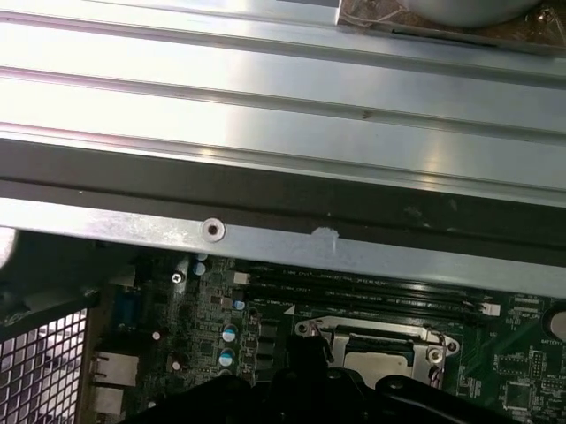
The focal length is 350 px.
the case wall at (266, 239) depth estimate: 0.072 m.
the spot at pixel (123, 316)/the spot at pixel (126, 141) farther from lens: The spot at pixel (126, 141).
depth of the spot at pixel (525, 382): 0.217 m.
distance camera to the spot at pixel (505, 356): 0.218 m.
